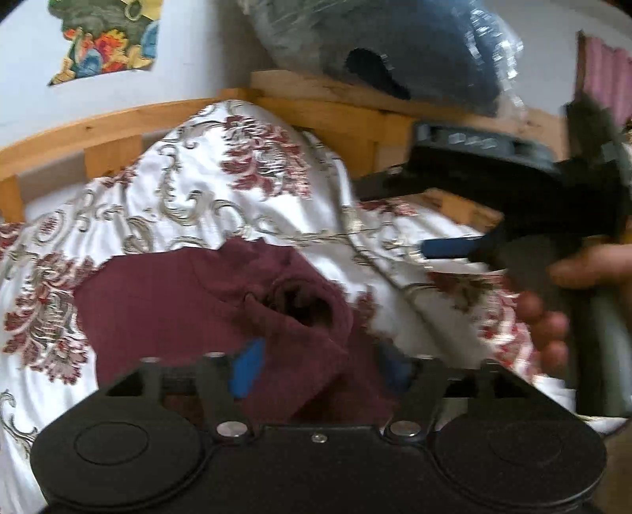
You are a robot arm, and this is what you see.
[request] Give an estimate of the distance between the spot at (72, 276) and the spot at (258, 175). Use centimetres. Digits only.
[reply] 28.5
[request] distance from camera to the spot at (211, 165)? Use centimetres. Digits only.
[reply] 39.1
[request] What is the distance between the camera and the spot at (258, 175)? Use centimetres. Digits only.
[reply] 40.1
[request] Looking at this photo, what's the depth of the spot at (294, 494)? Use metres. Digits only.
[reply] 0.041
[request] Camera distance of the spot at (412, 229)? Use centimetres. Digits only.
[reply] 38.4
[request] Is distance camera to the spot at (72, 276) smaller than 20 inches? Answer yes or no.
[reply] yes
